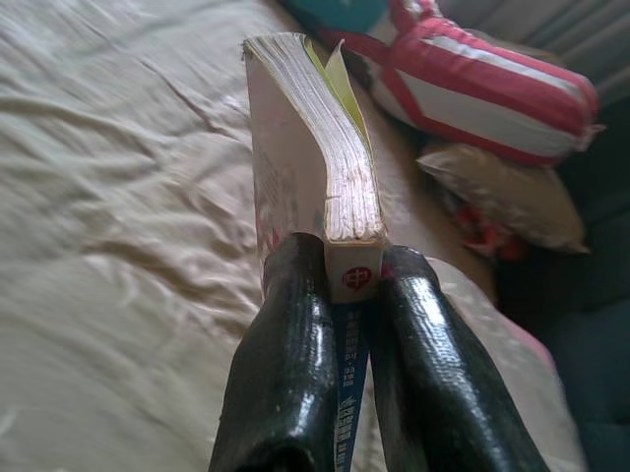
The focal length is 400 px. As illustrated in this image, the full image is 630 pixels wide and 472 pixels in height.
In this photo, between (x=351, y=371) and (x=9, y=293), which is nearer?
(x=351, y=371)

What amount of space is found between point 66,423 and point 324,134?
0.323 m

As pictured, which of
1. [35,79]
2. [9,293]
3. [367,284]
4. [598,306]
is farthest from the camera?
[598,306]

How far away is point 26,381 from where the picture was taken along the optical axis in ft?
0.956

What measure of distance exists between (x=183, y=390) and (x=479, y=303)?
19.25 inches

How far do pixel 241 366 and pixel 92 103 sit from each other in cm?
48.6

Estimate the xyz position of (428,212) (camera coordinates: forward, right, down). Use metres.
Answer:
(0.916, 0.263, -0.057)

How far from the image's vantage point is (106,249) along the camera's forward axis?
379 mm

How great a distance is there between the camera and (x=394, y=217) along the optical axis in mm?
811

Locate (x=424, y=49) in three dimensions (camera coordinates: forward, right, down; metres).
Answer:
(0.877, 0.245, -0.425)

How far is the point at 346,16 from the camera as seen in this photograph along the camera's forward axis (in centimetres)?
89.0

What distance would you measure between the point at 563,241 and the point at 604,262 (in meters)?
0.091

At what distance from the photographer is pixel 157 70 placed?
545 mm

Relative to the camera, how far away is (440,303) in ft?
0.224

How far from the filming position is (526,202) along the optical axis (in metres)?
0.891

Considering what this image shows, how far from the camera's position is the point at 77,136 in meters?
0.413

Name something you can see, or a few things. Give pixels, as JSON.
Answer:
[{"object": "book", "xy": [313, 158]}]

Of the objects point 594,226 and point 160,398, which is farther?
point 594,226
